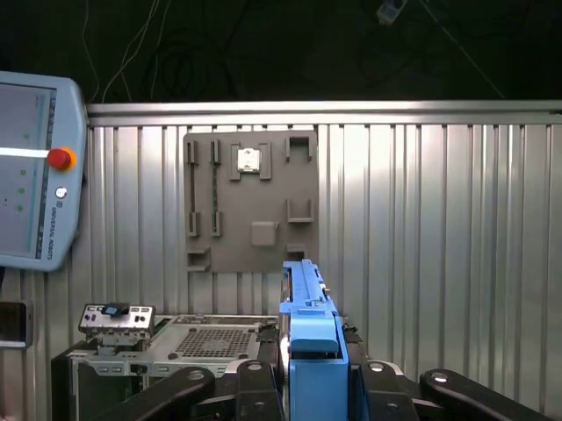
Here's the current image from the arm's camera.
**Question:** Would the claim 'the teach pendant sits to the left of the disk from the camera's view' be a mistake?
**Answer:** no

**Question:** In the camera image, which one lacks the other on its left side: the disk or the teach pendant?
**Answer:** the teach pendant

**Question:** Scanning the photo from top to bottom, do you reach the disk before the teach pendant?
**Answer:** no

